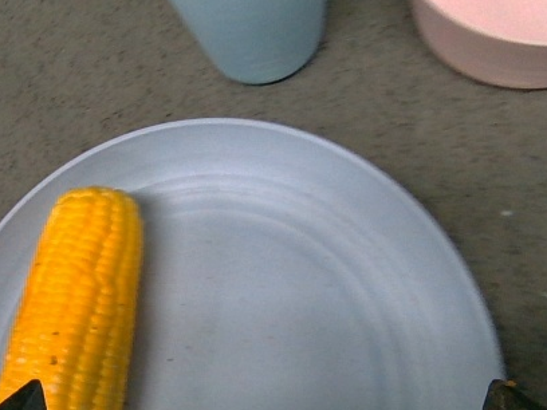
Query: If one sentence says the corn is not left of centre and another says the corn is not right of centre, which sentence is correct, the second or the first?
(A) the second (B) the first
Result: A
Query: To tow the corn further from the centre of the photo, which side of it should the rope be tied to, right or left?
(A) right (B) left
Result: B
